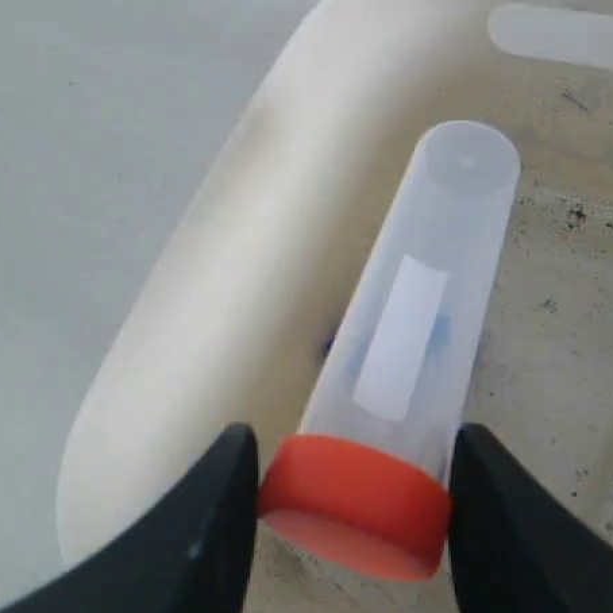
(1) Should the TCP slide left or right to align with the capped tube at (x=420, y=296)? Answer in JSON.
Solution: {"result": "right"}
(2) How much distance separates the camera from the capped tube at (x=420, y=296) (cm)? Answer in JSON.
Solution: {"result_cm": 13.8}
